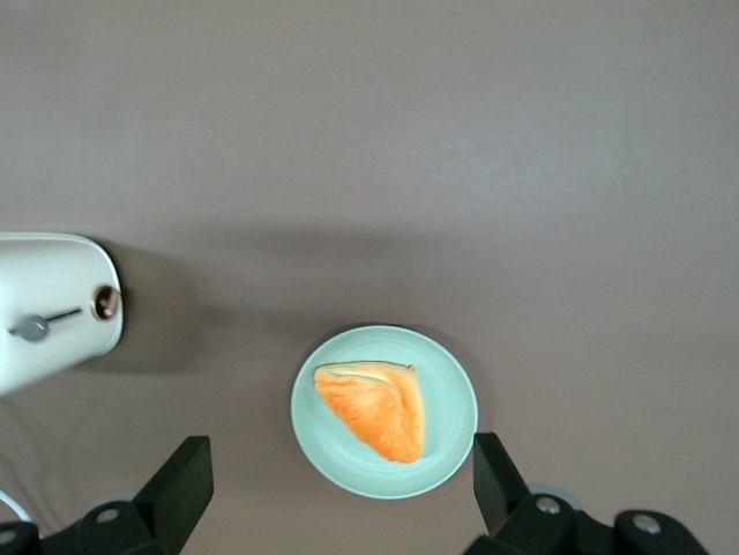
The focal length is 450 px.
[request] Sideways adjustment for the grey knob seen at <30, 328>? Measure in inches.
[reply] 10.9in to the left to line up with the grey knob seen at <30, 328>.
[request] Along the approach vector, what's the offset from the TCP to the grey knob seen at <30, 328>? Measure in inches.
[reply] 8.2in or so.
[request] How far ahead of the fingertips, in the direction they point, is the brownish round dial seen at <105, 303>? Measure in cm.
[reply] The brownish round dial seen at <105, 303> is 31.1cm ahead.
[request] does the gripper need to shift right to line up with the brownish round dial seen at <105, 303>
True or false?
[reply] false
